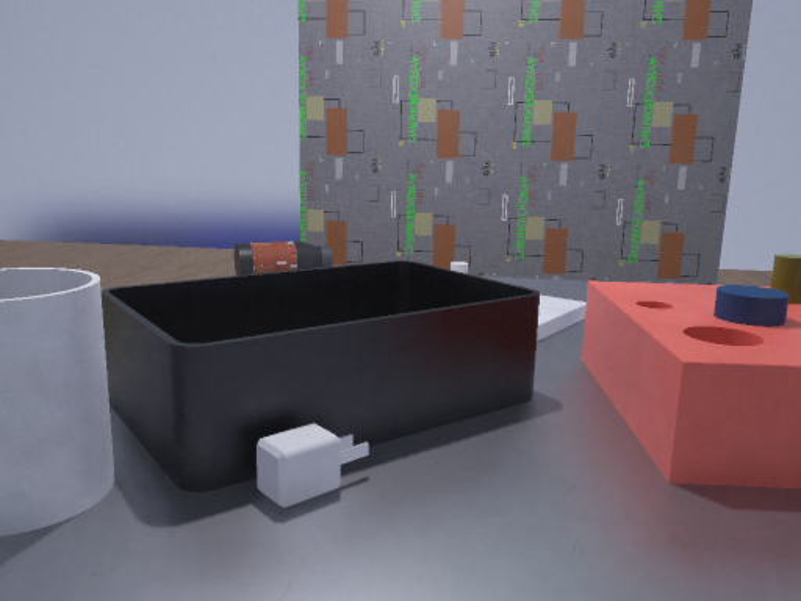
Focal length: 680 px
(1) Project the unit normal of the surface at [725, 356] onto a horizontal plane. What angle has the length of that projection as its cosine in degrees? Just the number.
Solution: 89
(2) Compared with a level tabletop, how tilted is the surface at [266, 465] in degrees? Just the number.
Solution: 90
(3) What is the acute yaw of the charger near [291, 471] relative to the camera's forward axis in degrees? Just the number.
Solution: 49
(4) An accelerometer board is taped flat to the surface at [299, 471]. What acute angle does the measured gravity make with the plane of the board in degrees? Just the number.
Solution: 0
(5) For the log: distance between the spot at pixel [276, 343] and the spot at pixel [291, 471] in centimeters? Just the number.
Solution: 6.0
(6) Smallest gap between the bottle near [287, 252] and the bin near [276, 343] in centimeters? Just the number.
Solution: 29.7
